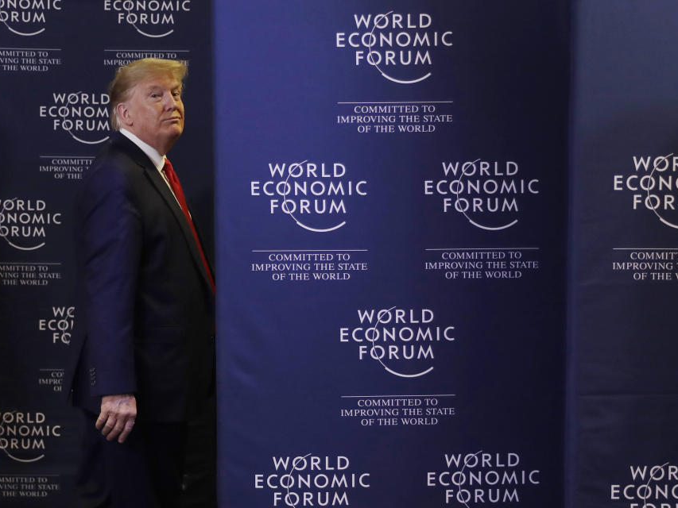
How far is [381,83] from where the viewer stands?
13.4 feet

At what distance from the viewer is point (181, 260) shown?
4.97 m

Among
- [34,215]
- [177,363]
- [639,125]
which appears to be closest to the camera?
[639,125]

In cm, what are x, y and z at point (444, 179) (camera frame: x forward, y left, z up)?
(413, -27, 19)

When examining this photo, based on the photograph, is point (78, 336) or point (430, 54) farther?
point (78, 336)

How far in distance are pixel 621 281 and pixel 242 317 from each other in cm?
96

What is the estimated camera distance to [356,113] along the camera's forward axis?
4090 mm

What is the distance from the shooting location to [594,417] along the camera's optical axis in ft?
13.2

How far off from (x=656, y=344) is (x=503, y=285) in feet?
1.41

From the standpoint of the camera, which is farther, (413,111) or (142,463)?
(142,463)

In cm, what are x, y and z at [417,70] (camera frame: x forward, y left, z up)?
(410, -20, 47)

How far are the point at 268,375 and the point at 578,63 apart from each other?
1.12 m

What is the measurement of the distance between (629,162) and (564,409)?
2.26ft

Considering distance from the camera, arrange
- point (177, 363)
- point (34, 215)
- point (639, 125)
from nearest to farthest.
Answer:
point (639, 125) < point (177, 363) < point (34, 215)

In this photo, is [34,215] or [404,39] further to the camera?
[34,215]

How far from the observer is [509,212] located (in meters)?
4.16

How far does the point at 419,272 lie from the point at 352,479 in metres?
0.57

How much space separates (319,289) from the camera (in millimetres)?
4125

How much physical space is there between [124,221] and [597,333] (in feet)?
4.85

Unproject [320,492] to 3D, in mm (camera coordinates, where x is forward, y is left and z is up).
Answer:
(4191, 48, -624)

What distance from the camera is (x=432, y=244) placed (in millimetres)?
4142

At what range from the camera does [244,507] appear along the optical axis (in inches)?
164

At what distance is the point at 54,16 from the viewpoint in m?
6.48
